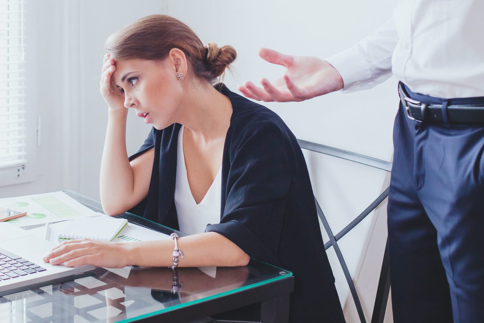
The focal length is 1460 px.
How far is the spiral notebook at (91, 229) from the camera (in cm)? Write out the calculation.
Endpoints: (48, 227), (125, 226)
True size ≈ 15.1 cm
Size in the image = √((125 − 48)² + (227 − 226)²) = 77 px
Depth = focal length × true size ÷ size in the image = 1460 × 15.1 ÷ 77 = 286.3 cm
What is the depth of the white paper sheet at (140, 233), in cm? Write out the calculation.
Endpoints: (112, 240), (169, 236)
True size ≈ 11.2 cm
Size in the image = √((169 − 112)² + (240 − 236)²) = 57 px
Depth = focal length × true size ÷ size in the image = 1460 × 11.2 ÷ 57 = 286.9 cm
